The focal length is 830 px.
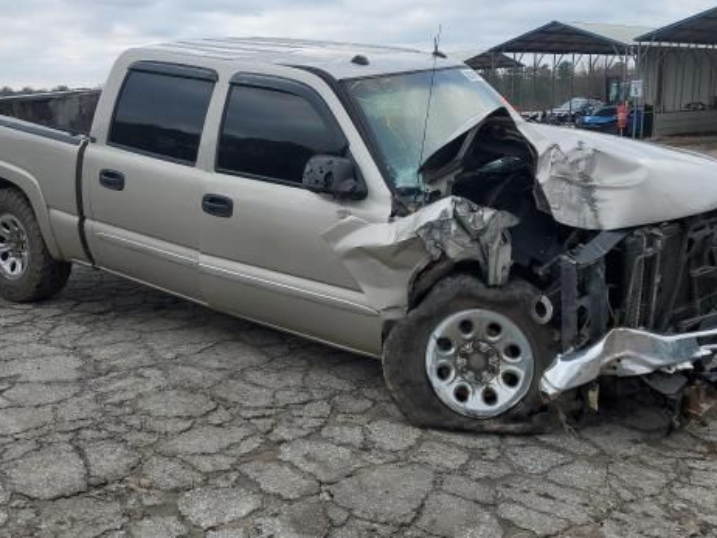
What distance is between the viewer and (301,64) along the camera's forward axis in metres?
4.59

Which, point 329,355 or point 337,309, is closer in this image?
point 337,309

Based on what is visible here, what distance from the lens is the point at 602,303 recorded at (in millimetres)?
3736

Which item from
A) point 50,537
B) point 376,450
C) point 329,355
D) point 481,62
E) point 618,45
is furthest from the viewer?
point 481,62

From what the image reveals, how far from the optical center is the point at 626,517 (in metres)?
3.34

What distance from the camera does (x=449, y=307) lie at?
391 cm

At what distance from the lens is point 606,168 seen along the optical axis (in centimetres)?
382

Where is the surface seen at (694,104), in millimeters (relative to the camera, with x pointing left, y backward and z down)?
(-11772, -29436, -5778)

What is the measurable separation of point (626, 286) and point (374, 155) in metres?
1.36

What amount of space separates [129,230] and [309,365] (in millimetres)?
1414

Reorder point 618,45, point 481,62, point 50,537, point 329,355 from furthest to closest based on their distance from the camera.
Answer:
point 481,62, point 618,45, point 329,355, point 50,537

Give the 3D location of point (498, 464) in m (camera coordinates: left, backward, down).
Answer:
(-0.62, -3.76, 0.87)

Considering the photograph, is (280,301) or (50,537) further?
(280,301)

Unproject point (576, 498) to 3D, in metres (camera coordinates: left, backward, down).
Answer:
(-0.89, -3.47, 0.94)

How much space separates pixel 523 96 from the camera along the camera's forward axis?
3443 cm

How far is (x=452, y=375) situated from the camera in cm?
401

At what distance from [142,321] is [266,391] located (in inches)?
62.2

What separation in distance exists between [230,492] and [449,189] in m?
1.82

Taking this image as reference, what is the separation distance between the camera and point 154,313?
232 inches

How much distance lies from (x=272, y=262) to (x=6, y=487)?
173 centimetres

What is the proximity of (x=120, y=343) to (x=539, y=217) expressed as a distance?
2746 millimetres

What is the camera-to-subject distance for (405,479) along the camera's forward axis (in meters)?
3.59

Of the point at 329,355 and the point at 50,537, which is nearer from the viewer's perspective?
the point at 50,537
